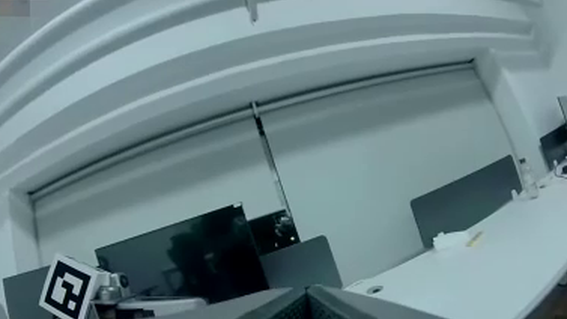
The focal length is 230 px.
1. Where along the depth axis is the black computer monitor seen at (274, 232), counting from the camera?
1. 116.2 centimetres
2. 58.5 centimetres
1
